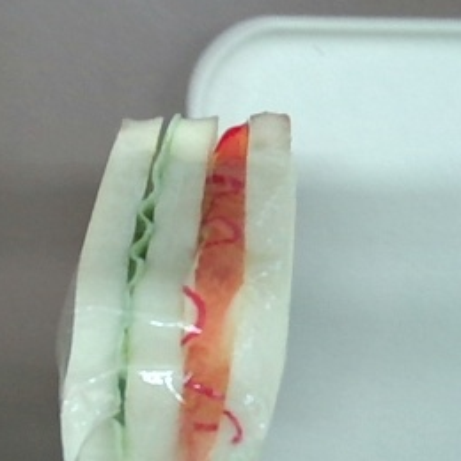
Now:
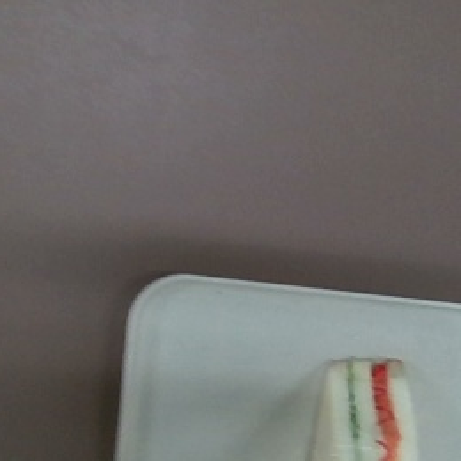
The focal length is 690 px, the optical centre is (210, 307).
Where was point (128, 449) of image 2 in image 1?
hidden
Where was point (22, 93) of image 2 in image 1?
out of view
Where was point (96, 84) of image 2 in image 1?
out of view
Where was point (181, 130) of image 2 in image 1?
out of view
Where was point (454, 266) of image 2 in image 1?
out of view
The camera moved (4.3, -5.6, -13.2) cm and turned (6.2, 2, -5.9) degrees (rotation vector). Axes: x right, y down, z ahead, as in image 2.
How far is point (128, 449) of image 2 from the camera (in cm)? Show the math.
Match in image 1: hidden, so can't triangulate
Depth by eye ≈ 44.5 cm
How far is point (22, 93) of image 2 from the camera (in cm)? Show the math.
Match in image 1: out of view, so can't triangulate
Depth by eye ≈ 39.5 cm
